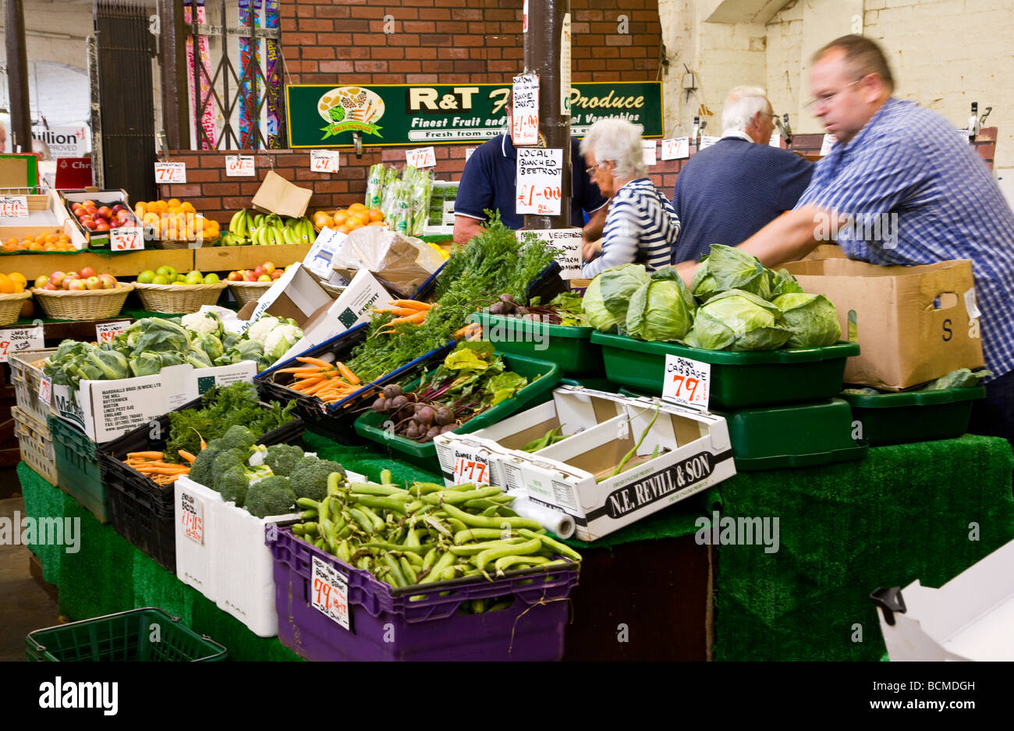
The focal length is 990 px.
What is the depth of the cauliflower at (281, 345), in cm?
429.3
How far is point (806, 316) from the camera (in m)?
2.621
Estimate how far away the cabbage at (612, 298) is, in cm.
287.7
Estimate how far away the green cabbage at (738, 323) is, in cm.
256.2
